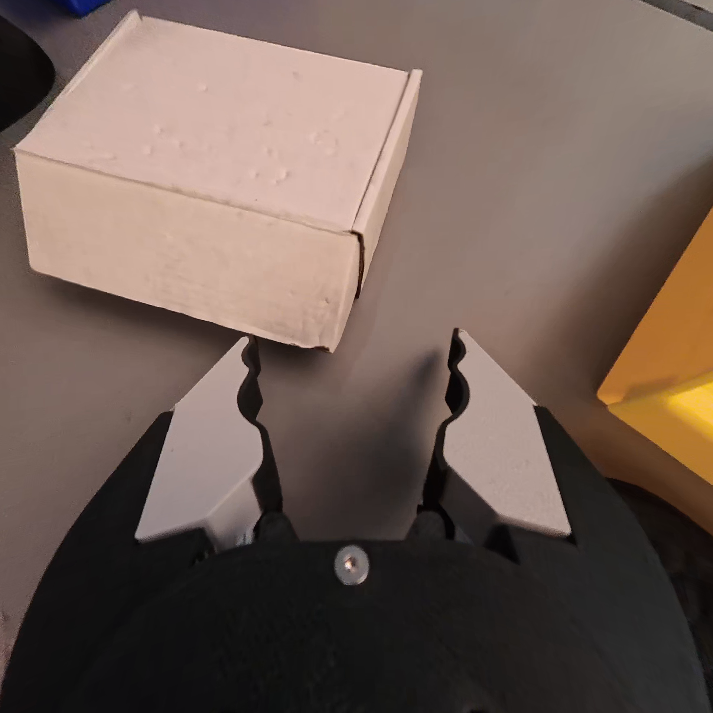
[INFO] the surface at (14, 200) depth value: 19 centimeters.
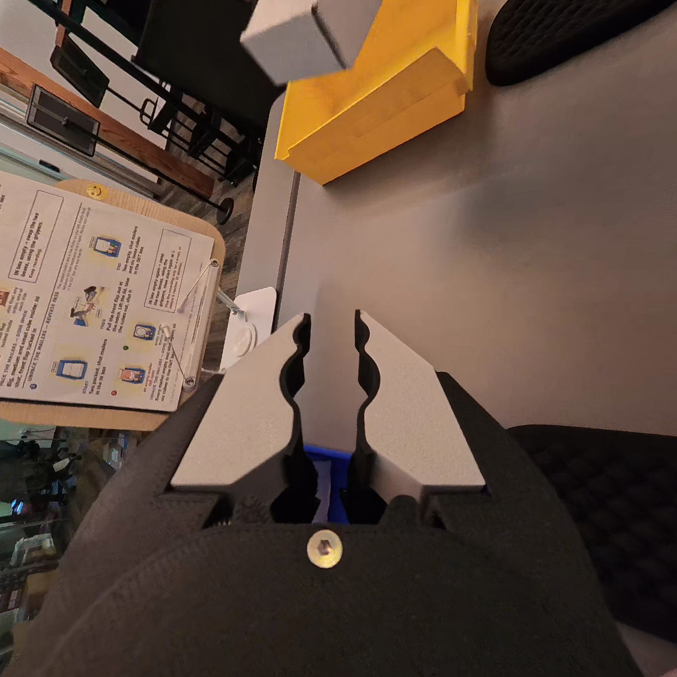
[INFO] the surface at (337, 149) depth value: 48 centimeters.
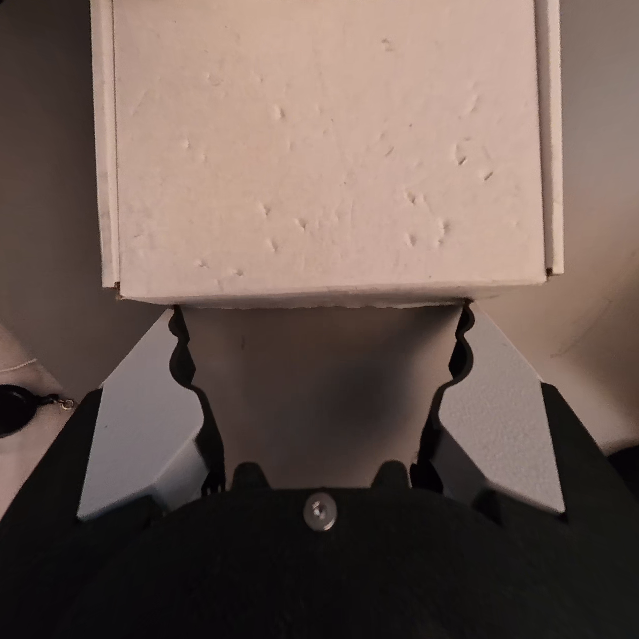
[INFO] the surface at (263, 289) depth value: 10 centimeters.
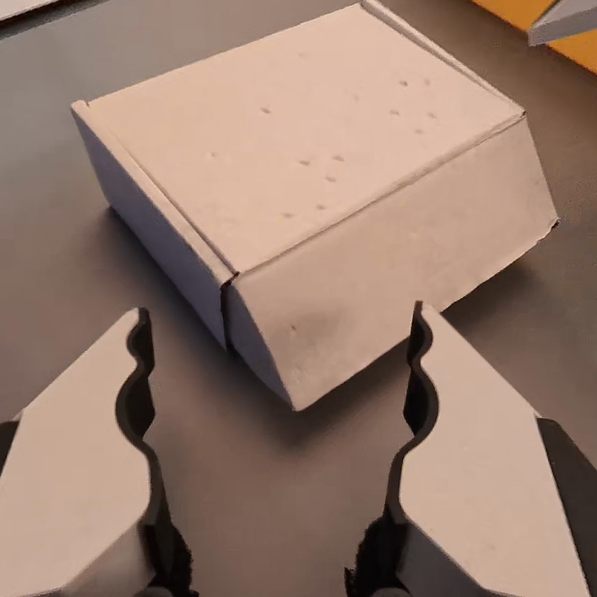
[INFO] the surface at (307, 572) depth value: 15 centimeters.
